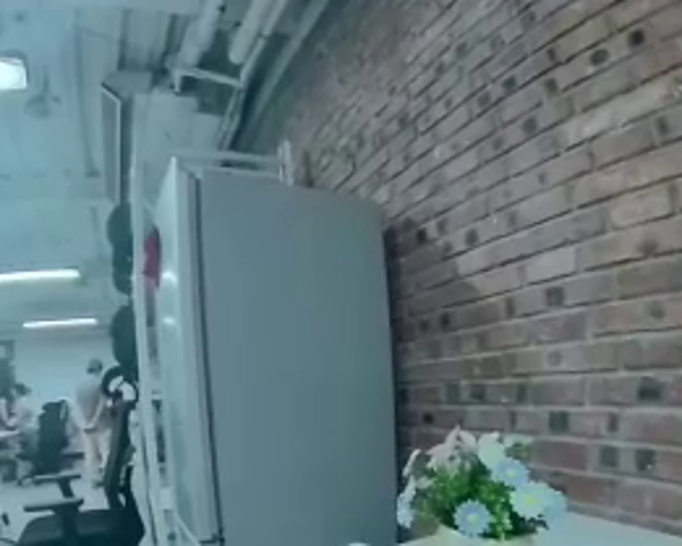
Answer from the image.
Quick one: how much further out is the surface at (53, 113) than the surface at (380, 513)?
0.951 metres behind.
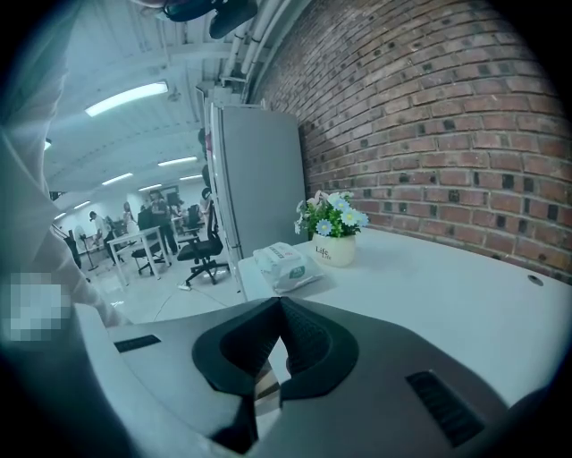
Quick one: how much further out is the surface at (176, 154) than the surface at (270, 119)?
2.162 metres behind.
